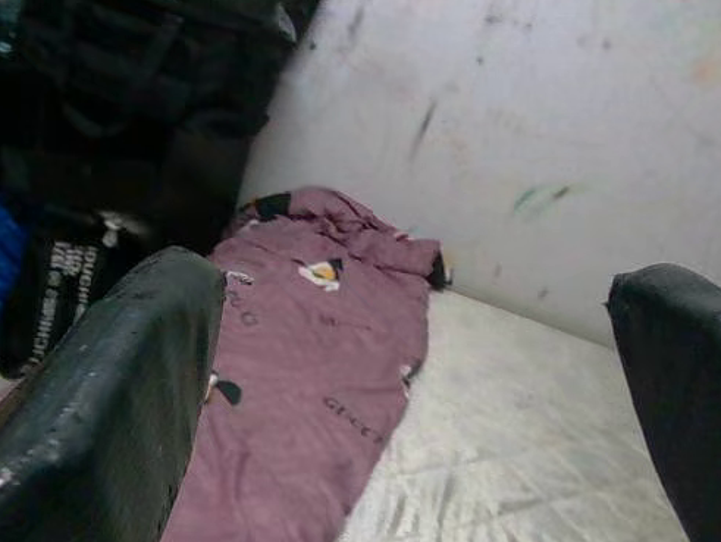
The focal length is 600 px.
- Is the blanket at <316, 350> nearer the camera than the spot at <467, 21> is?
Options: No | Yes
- Yes
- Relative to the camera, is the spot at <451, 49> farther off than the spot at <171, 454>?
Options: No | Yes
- Yes
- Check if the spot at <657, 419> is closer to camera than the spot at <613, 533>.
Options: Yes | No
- Yes
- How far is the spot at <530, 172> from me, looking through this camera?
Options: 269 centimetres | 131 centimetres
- 131 centimetres
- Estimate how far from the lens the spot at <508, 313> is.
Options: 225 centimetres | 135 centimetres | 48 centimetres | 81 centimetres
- 135 centimetres
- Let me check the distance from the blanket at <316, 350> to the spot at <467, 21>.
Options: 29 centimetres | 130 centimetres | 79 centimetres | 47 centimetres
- 79 centimetres
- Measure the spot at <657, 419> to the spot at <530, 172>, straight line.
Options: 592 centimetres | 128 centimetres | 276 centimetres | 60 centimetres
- 128 centimetres
